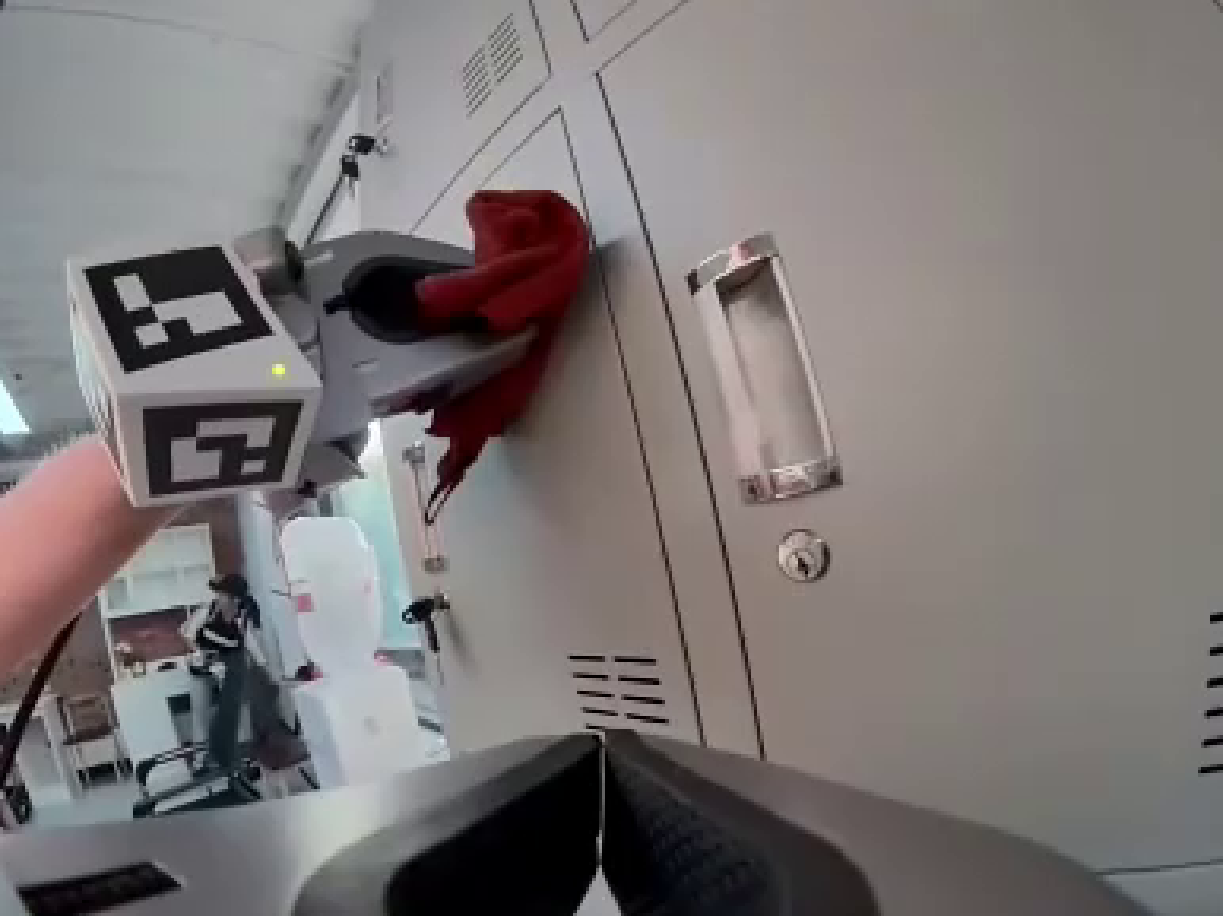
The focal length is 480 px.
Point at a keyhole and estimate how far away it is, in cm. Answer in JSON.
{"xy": [800, 559], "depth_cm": 18.1}
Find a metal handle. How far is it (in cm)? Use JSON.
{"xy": [752, 369], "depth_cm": 18.6}
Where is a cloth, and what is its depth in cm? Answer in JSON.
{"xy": [518, 267], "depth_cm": 19.8}
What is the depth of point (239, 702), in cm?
139.7
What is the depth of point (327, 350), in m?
0.179
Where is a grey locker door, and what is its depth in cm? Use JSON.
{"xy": [537, 537], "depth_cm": 28.5}
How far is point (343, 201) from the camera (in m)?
1.587
